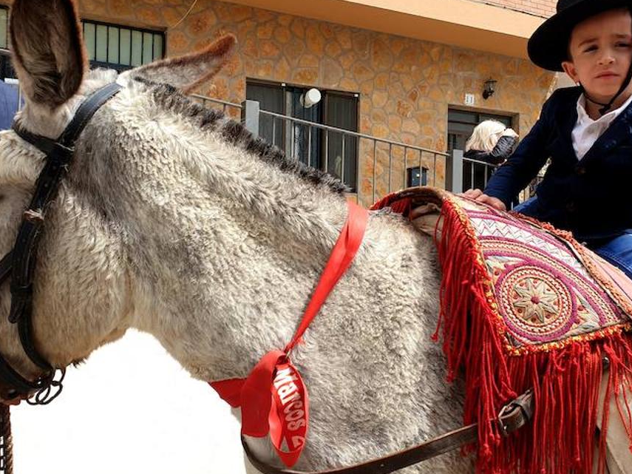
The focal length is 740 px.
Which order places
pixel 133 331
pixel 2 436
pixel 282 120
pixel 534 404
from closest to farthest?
1. pixel 534 404
2. pixel 2 436
3. pixel 133 331
4. pixel 282 120

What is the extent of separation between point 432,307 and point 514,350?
0.25 meters

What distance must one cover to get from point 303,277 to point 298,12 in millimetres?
8100

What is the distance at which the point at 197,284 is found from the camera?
187 centimetres

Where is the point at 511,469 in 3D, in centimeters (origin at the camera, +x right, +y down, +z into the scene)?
(47, 56, 178)

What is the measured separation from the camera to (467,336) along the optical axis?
1.83 meters

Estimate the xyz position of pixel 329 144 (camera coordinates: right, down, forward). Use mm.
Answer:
(171, -1193, 9472)

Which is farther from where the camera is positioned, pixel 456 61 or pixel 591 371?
pixel 456 61

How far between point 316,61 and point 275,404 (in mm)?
8473

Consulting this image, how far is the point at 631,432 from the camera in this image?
70.8 inches

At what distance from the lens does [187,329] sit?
1891 mm

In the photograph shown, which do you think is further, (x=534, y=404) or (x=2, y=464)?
(x=2, y=464)

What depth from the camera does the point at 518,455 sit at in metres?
1.79

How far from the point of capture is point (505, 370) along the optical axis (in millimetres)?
1770

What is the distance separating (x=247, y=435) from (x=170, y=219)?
23.0 inches

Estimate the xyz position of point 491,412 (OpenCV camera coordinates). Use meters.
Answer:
(0.41, 0.41, 1.73)

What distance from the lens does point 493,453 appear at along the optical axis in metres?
1.74

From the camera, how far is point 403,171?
969 cm

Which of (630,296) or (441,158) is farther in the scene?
(441,158)

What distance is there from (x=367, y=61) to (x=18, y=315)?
28.7 feet

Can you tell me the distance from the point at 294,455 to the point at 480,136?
6575mm

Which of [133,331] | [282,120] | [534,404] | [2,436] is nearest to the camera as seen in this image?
[534,404]

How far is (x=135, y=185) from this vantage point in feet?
6.23
